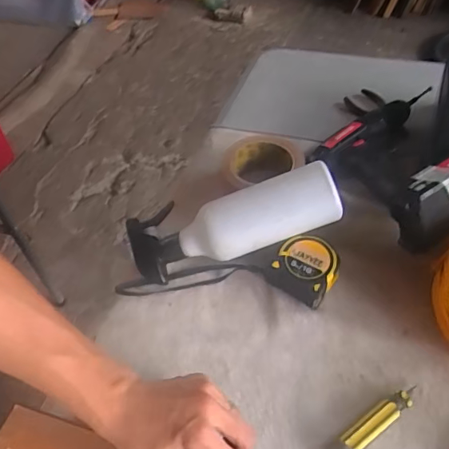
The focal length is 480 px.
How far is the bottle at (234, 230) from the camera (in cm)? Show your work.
Endpoints: (133, 257), (336, 186)
Actual span ≈ 24.0 cm
Span in the image = √((336 - 133)² + (257 - 186)²) = 215 px
Depth = focal length · actual span / span in the image = 480 · 24.0 / 215 = 53.6 cm
